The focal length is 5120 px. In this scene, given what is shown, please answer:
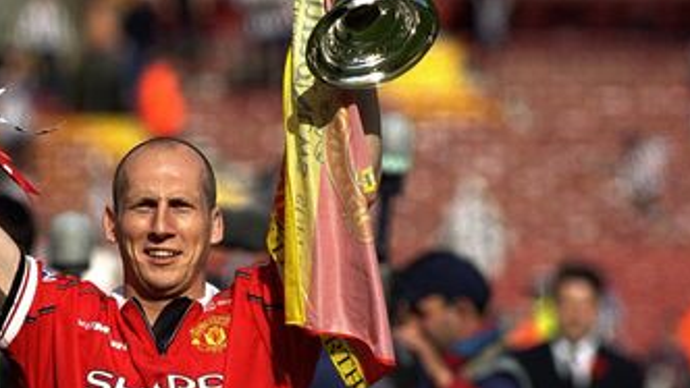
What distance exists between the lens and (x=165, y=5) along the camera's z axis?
7151 cm

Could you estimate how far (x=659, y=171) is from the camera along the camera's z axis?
6943 cm

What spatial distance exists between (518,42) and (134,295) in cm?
6354

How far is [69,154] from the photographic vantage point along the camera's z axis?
66438mm

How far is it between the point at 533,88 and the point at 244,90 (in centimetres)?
474

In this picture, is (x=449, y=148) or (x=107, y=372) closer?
(x=107, y=372)

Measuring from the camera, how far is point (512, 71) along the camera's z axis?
2870 inches

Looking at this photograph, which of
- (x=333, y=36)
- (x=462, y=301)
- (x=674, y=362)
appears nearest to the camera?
(x=333, y=36)

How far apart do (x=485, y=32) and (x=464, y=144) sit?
313 cm

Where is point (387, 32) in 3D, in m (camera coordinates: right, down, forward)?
(0.09, -0.33, 10.37)

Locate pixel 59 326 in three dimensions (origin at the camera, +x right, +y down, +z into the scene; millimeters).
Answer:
(-606, 282, 10850)

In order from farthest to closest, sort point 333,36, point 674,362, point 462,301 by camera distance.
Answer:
point 674,362 > point 462,301 > point 333,36

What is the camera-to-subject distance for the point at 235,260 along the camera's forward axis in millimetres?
17246

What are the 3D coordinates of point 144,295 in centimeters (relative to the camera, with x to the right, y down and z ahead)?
(-43, 22, 1090)

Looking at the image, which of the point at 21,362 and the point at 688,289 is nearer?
the point at 21,362

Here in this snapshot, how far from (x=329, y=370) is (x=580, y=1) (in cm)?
6141

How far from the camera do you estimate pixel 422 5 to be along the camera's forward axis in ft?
33.6

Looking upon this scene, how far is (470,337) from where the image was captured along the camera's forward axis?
18846 millimetres

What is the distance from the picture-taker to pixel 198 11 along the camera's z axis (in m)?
71.9

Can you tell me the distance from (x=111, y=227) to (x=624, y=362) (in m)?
11.1

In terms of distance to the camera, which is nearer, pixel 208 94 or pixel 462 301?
pixel 462 301

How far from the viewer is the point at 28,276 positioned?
10.9 metres

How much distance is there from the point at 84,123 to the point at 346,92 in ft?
186
